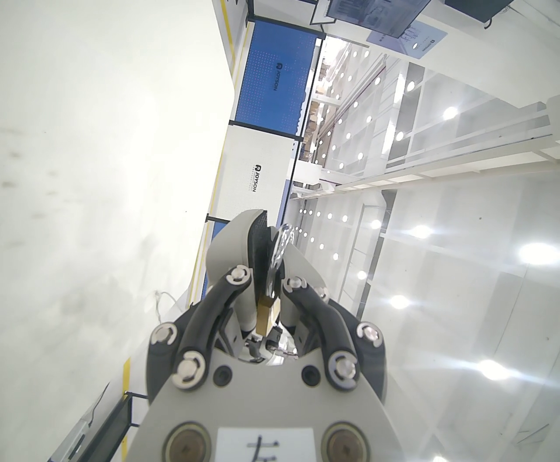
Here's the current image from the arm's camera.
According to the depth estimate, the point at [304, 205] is 9.41 m from the camera.
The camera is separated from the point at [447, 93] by 5.17 m.
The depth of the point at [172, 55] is 0.24 m.
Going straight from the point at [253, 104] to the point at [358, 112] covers 6.36 m.
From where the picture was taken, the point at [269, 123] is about 2.91 m away.
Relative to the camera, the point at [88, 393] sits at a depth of 0.25 m.
